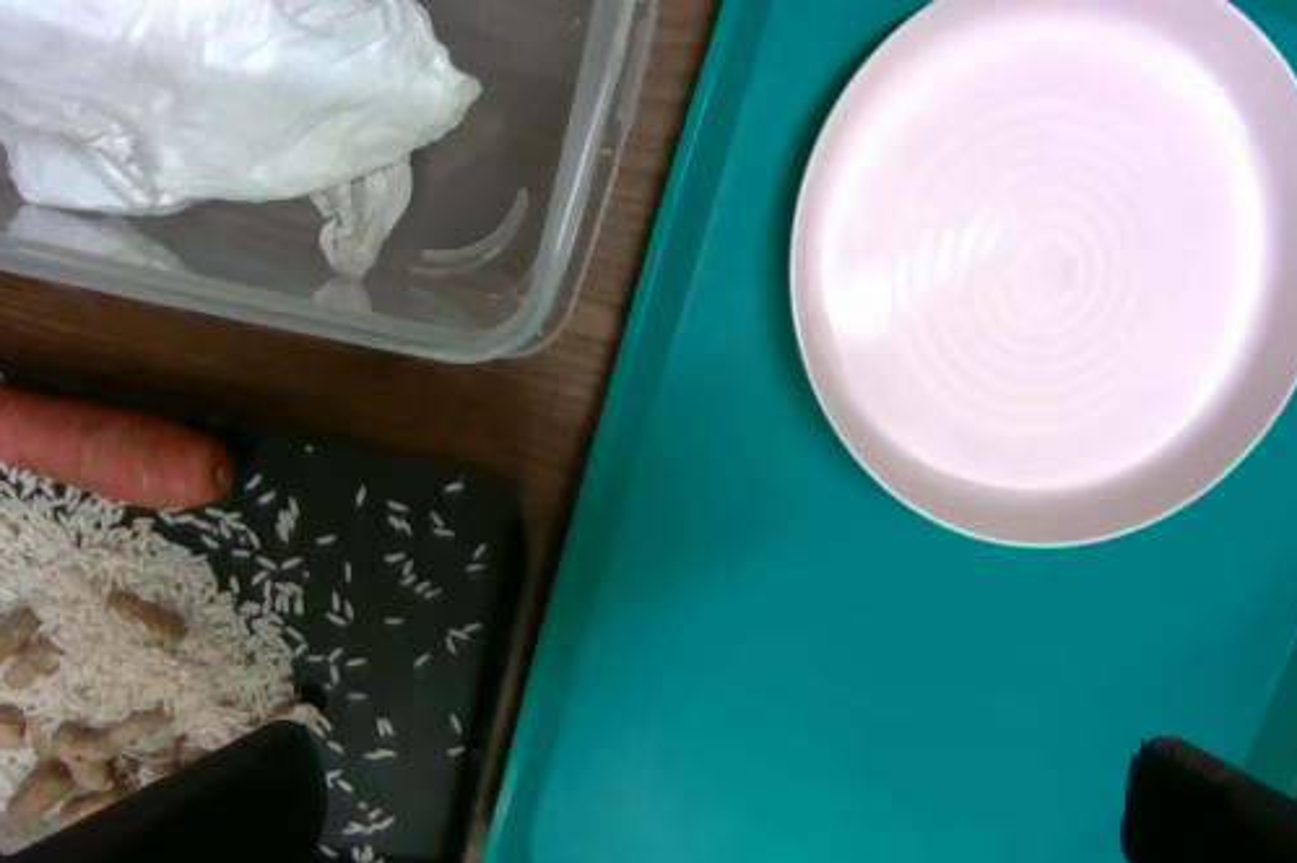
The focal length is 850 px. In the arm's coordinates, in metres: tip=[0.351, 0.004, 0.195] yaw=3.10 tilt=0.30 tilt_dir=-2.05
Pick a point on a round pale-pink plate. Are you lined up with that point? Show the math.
Round pale-pink plate: at (1069, 209)
Where the gripper would land: (649, 464)
Offset right in the picture ~ 0.142 m
Offset up in the picture ~ 0.088 m
Picture right, in the arm's axes = (cos(yaw), sin(yaw)) = (cos(3.10), sin(3.10)) = (-0.999, 0.042)
Picture up, in the arm's axes = (-sin(yaw), cos(yaw)) = (-0.042, -0.999)
Move = offset right * picture right + offset up * picture up = 0.142 * (-0.999, 0.042) + 0.088 * (-0.042, -0.999) = (-0.146, -0.082) m
New position = tip + move = (0.351, 0.004) + (-0.146, -0.082) = (0.205, -0.078) m
Length of the move = sqrt((-0.146)**2 + (-0.082)**2) = 0.167 m
Lined up (within 0.02 m)? 0.167 >= 0.02, so no
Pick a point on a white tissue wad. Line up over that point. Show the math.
White tissue wad: at (162, 105)
Where the gripper would land: (649, 464)
Offset right in the picture ~ -0.127 m
Offset up in the picture ~ 0.104 m
Picture right, in the arm's axes = (cos(yaw), sin(yaw)) = (cos(3.10), sin(3.10)) = (-0.999, 0.042)
Picture up, in the arm's axes = (-sin(yaw), cos(yaw)) = (-0.042, -0.999)
Move = offset right * picture right + offset up * picture up = -0.127 * (-0.999, 0.042) + 0.104 * (-0.042, -0.999) = (0.123, -0.109) m
New position = tip + move = (0.351, 0.004) + (0.123, -0.109) = (0.474, -0.105) m
Length of the move = sqrt(0.123**2 + (-0.109)**2) = 0.164 m
Lined up before moving (within 0.02 m)? 0.164 >= 0.02, so no
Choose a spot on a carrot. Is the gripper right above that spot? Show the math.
Carrot: at (139, 458)
Where the gripper would land: (649, 464)
Offset right in the picture ~ -0.149 m
Offset up in the picture ~ 0.009 m
Picture right, in the arm's axes = (cos(yaw), sin(yaw)) = (cos(3.10), sin(3.10)) = (-0.999, 0.042)
Picture up, in the arm's axes = (-sin(yaw), cos(yaw)) = (-0.042, -0.999)
Move = offset right * picture right + offset up * picture up = -0.149 * (-0.999, 0.042) + 0.009 * (-0.042, -0.999) = (0.148, -0.015) m
New position = tip + move = (0.351, 0.004) + (0.148, -0.015) = (0.499, -0.011) m
Length of the move = sqrt(0.148**2 + (-0.015)**2) = 0.149 m
Lined up (within 0.02 m)? 0.149 >= 0.02, so no
